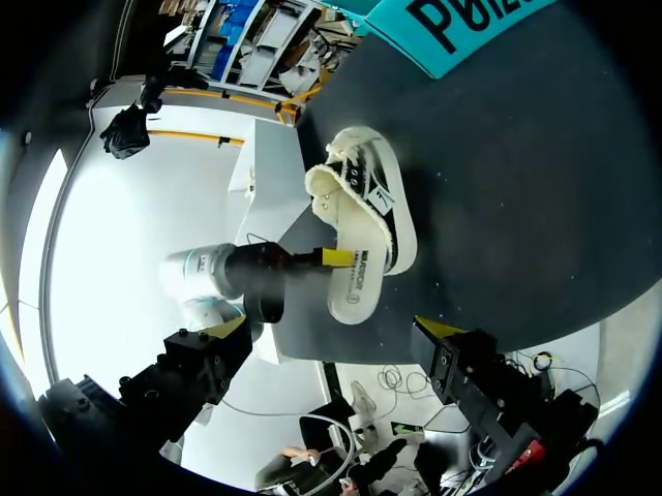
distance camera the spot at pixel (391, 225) 263 millimeters
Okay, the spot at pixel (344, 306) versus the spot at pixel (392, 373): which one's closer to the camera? The spot at pixel (344, 306)
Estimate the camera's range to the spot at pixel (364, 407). 1327 millimeters
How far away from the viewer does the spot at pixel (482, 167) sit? 203 millimeters
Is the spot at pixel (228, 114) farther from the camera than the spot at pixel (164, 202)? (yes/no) Yes
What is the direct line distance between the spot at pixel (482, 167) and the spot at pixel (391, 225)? 139 millimeters
